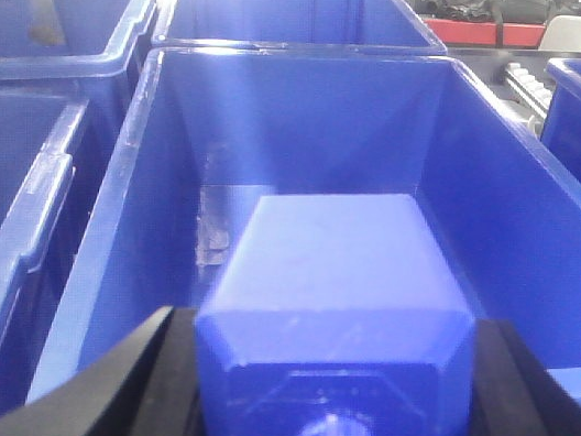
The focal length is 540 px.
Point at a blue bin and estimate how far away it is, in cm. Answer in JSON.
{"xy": [370, 23], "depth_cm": 94.3}
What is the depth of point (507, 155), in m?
0.49
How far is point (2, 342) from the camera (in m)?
0.28
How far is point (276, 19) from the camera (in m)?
1.00
